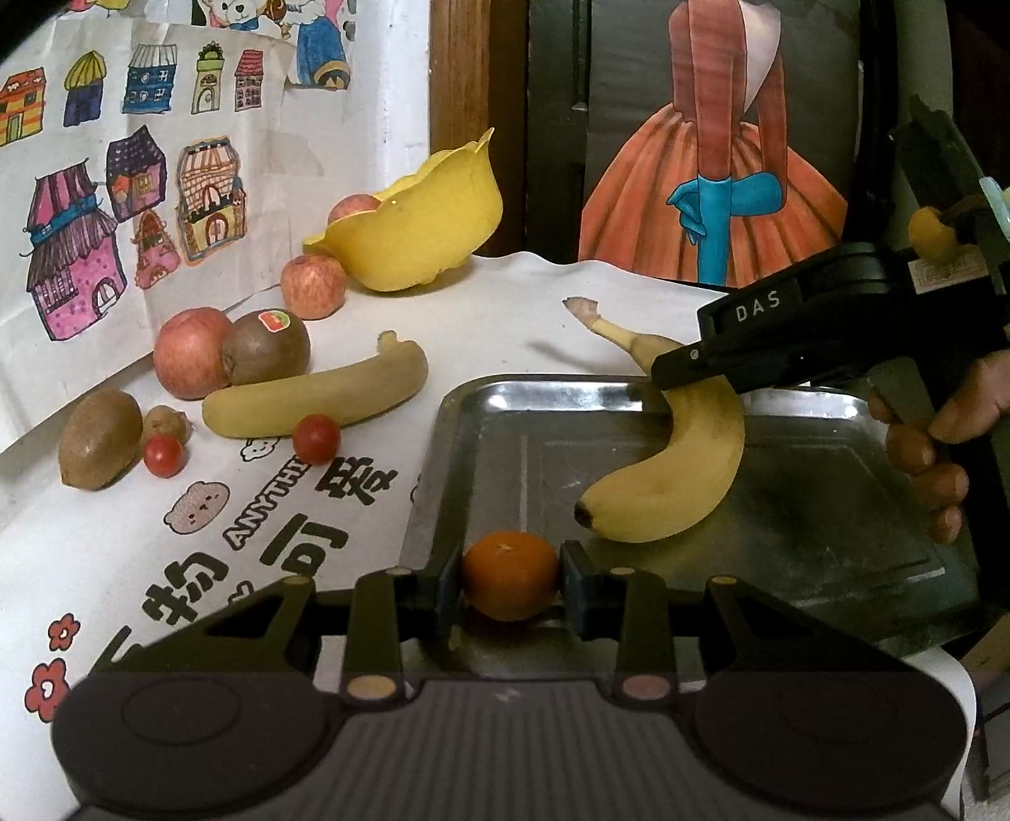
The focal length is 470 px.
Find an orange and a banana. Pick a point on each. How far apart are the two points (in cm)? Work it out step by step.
Orange: pixel (509, 573), depth ≈ 13.3 cm
Banana: pixel (681, 480), depth ≈ 18.2 cm
Gap in the image plane ≈ 7.4 cm
Depth gap = 18.2 - 13.3 = 4.9 cm
Distance = √(gap in the image plane² + depth gap²) = √(7.4² + 4.9²) = 8.9 cm
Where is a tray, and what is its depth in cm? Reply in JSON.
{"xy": [789, 530], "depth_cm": 19.0}
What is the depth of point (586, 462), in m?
0.234
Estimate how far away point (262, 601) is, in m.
0.081
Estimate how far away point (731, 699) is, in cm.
5.2
